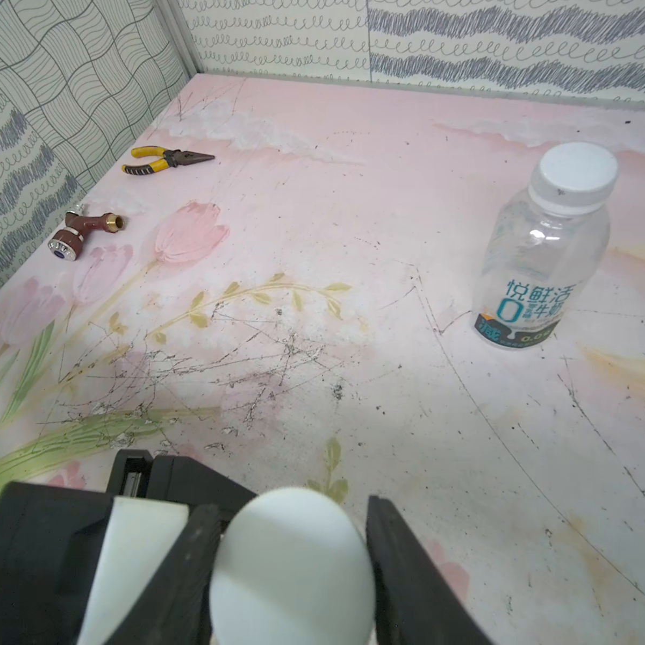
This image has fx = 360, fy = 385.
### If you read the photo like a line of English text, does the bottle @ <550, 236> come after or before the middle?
After

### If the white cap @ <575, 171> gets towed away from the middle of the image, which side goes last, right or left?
Left

